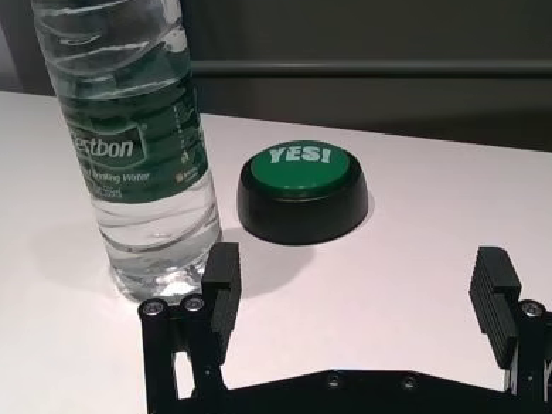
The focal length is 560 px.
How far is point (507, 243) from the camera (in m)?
0.330
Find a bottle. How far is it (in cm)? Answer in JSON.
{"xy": [105, 0], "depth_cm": 21.7}
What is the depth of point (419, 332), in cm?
27.6
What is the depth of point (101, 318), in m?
0.298
